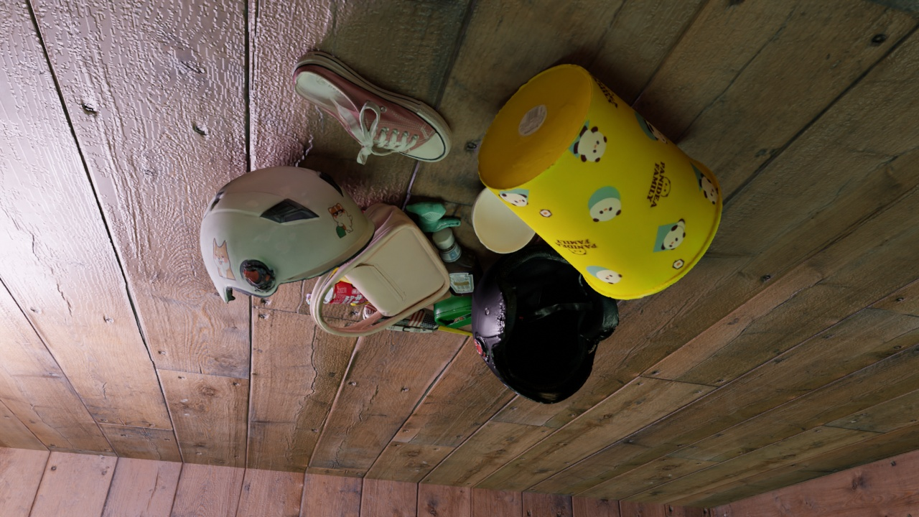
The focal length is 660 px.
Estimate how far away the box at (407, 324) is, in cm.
136.9
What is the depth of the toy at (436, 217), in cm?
110.9
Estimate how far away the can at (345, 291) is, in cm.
126.9
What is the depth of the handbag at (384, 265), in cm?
110.9
